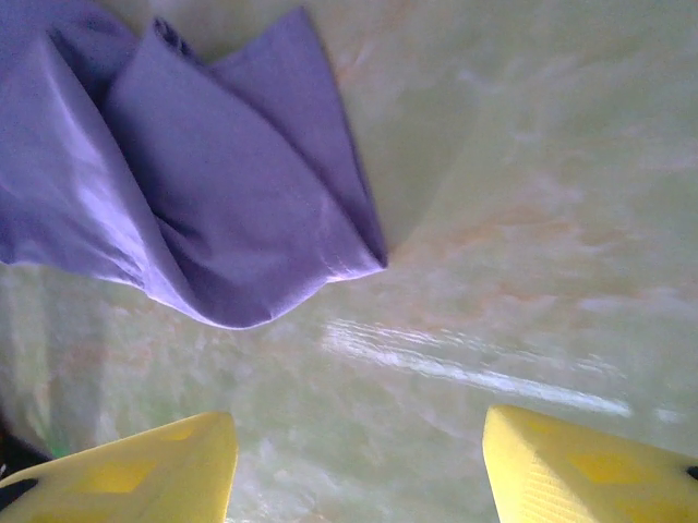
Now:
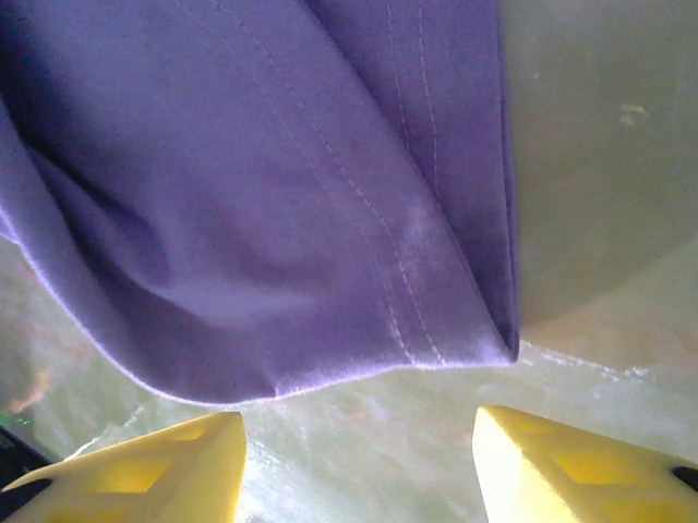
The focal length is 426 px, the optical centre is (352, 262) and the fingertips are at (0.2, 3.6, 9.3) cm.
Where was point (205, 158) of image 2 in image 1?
[227, 193]
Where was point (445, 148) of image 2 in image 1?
[336, 170]
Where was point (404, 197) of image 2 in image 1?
[318, 194]
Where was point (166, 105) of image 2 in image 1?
[207, 171]
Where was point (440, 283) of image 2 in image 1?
[338, 229]
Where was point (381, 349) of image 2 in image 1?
[318, 269]
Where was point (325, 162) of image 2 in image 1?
[283, 186]
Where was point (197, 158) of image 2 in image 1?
[223, 194]
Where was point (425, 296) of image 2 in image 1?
[333, 237]
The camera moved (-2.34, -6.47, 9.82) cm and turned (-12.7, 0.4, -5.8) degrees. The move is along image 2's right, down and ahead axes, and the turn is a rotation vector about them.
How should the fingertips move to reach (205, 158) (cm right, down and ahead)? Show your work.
In image 1: (227, 193)
Lens distortion: small
Without the rotation = (227, 193) rotated by (12.7, -0.4, 5.8) degrees = (228, 77)
Shift in y = 77 - 158 = -81 px
Pixels from centre = 77 - 262 = -185 px
Depth = (focal length · move down - pixels from centre · move ahead) / shift = (426 · (-6.47) - (-185) · 9.82) / (-81) = (-2756.22 - (-1816.7)) / (-81) = -939.52 / (-81) = 11.6 cm
Right of the camera = (x - centre x) · depth / focal length = (205 - 352) · 11.6 / 426 = -4.0 cm
Down from the camera = (y - centre y) · depth / focal length = (158 - 262) · 11.6 / 426 = -2.8 cm
From the fingertips = (right, down, depth) - fingertips = (-4.0, -2.8, 11.6) - (0.2, 3.6, 9.3) = (-4.2, -6.4, 2.3) cm
Between the fingers? no
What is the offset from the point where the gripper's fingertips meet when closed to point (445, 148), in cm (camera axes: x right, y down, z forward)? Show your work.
In image 1: (336, 170)
Lens distortion: small
Without the rotation = (336, 170) rotated by (12.7, -0.4, 5.8) degrees = (347, 63)
Shift in x = 347 - 445 = -98 px
Pixels from centre = 347 - 352 = -5 px
Depth = (focal length · move right - pixels from centre · move ahead) / shift = (426 · (-2.34) - (-5) · 9.82) / (-98) = (-996.84 - (-49.1)) / (-98) = -947.74 / (-98) = 9.7 cm
Right of the camera = (x - centre x) · depth / focal length = (445 - 352) · 9.7 / 426 = 2.1 cm
Down from the camera = (y - centre y) · depth / focal length = (148 - 262) · 9.7 / 426 = -2.6 cm
From the fingertips = (right, down, depth) - fingertips = (2.1, -2.6, 9.7) - (0.2, 3.6, 9.3) = (1.9, -6.2, 0.4) cm
Between the fingers? no
